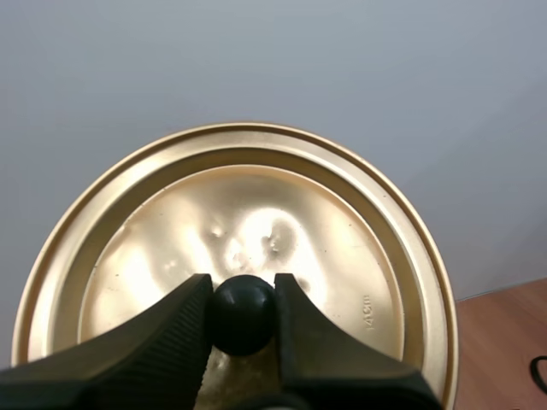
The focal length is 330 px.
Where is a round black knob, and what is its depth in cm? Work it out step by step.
Location: (244, 315)
Opposite edges: (241, 276), (241, 355)
Span in the image = 355 - 276 = 79 px
True span ~ 2.7 cm
Depth = focal length * true span / span in the image = 330 * 2.7 / 79 = 11.3 cm
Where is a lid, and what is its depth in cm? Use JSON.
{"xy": [342, 257], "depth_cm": 14.5}
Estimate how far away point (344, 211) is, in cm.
15.0
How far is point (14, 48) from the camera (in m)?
0.247
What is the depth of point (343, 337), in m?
0.073
